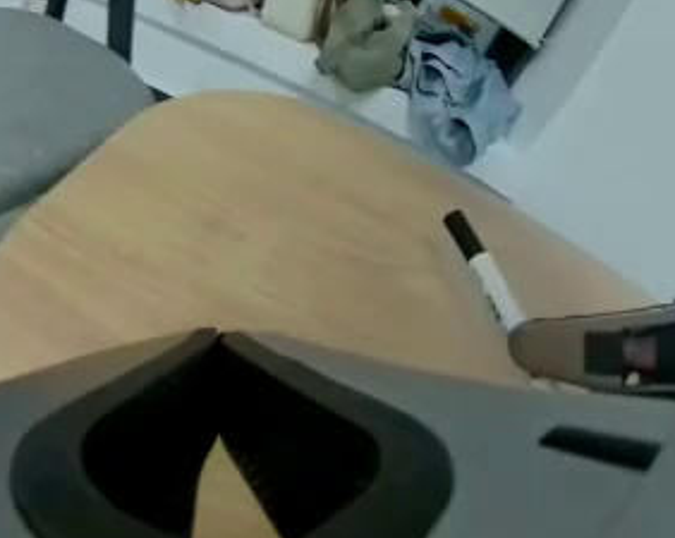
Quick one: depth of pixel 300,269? 23.9 centimeters
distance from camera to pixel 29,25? 23.8 centimeters
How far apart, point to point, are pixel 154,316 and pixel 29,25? 38.0 centimeters
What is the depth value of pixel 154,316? 16.9 centimeters
